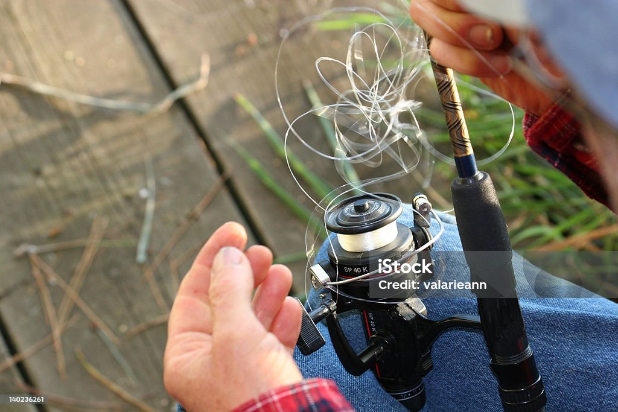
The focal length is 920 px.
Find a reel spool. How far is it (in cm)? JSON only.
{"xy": [372, 242], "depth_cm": 62.5}
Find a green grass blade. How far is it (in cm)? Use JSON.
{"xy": [329, 131], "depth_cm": 108.1}
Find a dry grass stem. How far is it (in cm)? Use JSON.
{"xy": [177, 237], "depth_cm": 105.4}
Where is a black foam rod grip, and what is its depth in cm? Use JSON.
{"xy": [484, 234], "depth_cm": 60.7}
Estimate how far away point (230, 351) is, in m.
0.541
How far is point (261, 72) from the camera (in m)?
1.142
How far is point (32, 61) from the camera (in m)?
1.127
